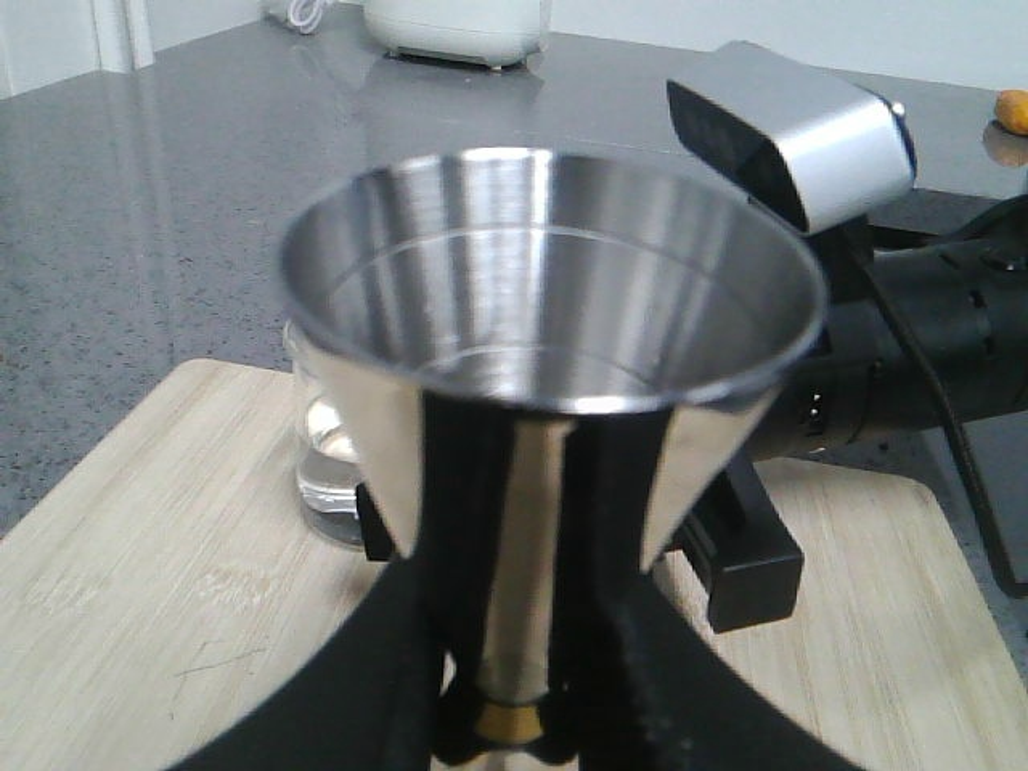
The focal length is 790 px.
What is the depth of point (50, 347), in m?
0.335
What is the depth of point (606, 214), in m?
0.104
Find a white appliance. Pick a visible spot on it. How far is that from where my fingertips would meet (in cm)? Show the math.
Where the fingertips would meet: at (512, 578), depth: about 11.6 cm
White appliance: at (460, 24), depth: about 85.8 cm
Forward = object depth - fingertip depth = 85.8 - 11.6 = 74.2 cm
Right of the fingertips: about -5.8 cm
Down from the fingertips: about -38.7 cm
Straight-line distance = sqrt(forward^2 + right^2 + down^2) = sqrt(74.2^2 + (-5.8)^2 + (-38.7)^2) = 83.9 cm
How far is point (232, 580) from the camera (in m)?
0.215
